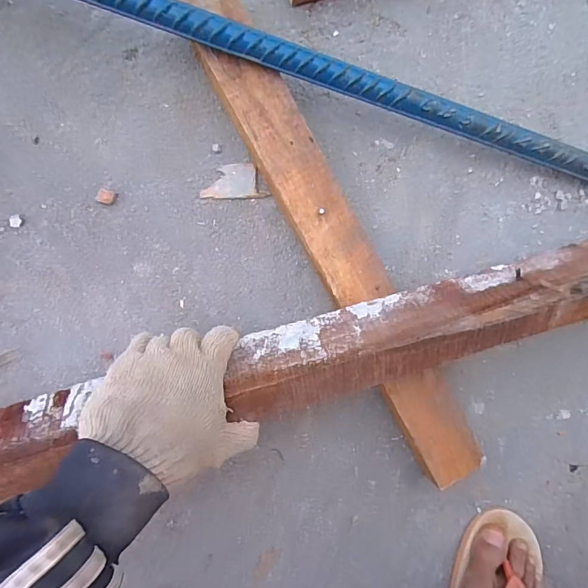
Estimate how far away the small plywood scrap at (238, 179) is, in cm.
40.8
